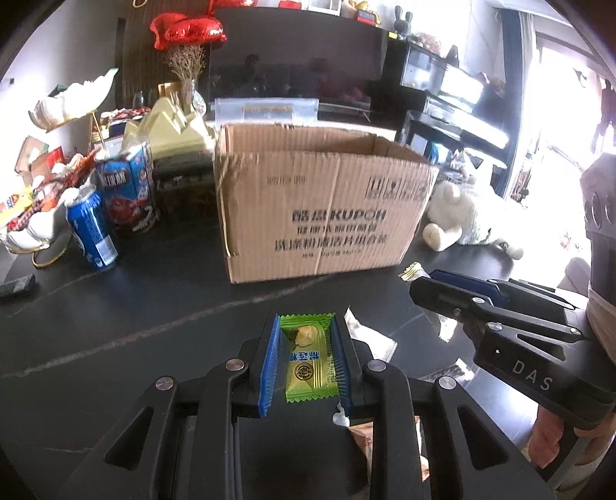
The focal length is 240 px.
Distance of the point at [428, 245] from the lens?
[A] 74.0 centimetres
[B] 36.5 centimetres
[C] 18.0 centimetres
[B]
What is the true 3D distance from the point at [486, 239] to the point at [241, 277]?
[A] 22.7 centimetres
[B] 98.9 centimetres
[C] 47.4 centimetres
[C]
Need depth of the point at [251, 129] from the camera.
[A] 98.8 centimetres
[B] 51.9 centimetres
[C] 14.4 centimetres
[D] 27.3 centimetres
[D]
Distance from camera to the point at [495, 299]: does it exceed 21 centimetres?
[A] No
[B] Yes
[A]
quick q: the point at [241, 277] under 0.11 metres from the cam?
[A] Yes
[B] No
[B]
